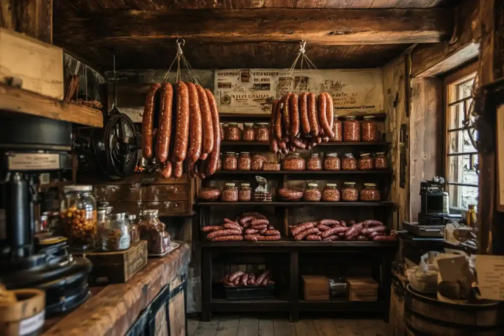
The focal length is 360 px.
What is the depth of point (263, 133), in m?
3.883
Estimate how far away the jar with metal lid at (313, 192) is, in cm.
385.0
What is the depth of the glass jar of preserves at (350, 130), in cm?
389.5
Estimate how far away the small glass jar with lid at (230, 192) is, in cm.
381.2
